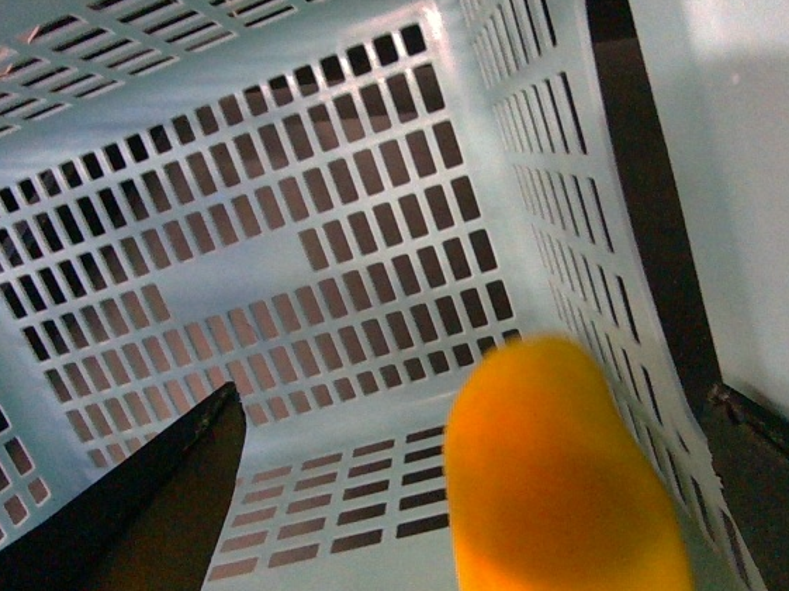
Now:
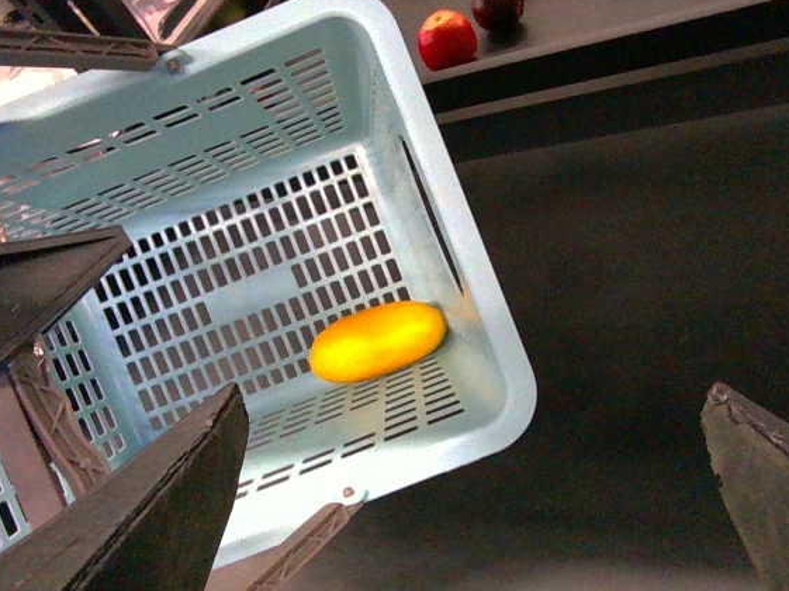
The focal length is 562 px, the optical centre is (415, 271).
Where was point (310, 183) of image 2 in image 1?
[334, 79]
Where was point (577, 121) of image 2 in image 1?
out of view
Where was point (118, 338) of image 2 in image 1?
[27, 331]
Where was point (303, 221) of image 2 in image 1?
[320, 152]
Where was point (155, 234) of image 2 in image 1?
[65, 164]
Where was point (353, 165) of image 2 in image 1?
[418, 46]
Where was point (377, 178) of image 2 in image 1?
[463, 74]
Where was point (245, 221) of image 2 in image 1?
[218, 148]
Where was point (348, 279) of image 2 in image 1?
[399, 261]
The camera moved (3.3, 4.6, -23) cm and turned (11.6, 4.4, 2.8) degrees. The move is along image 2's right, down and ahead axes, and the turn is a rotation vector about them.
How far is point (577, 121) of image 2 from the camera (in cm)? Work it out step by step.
In image 1: out of view, so can't triangulate
Depth ~ 68.2 cm
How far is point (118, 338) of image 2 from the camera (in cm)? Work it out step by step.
In image 1: (27, 331)
Lens distortion: small
Without the rotation = (27, 331) rotated by (-11.6, -4.4, -2.8) degrees = (-55, 480)
Parallax in x = -55 - 118 = -173 px
Pixels from centre = -55 - 415 = -470 px
Depth = (focal length * move right - pixels from centre * move ahead) / parallax = (562 * 3.3 - (-470) * (-23)) / (-173) = (1854.6 - 10810) / (-173) = -8955.4 / (-173) = 51.8 cm
